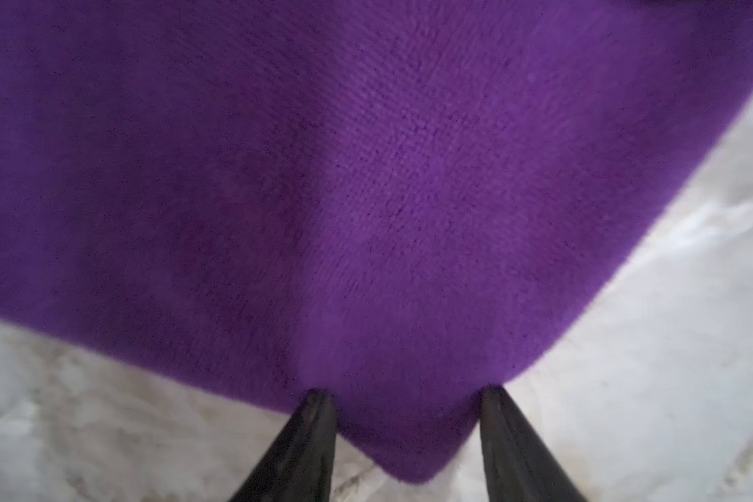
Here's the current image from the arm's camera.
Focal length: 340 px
The purple knitted square dishcloth located at (349, 131) sits 7.0cm from the gripper's fingertips.
